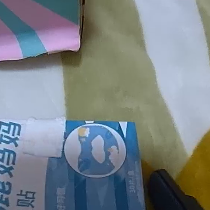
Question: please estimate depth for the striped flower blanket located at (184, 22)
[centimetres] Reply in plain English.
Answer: Seen from the camera, the striped flower blanket located at (184, 22) lies at a depth of 19.7 cm.

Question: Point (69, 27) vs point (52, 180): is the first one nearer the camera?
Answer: Nope

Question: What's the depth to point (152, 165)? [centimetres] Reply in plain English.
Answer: From the lens, point (152, 165) is about 12.5 cm away.

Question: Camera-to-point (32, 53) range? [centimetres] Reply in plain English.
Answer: Point (32, 53) sits 14.6 cm from the camera.

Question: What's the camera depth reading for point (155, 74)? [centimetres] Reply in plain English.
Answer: The camera is separated from point (155, 74) by 17.4 cm.

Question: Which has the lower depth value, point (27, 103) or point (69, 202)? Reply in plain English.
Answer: For point (27, 103) versus point (69, 202), closer to the camera is point (69, 202).

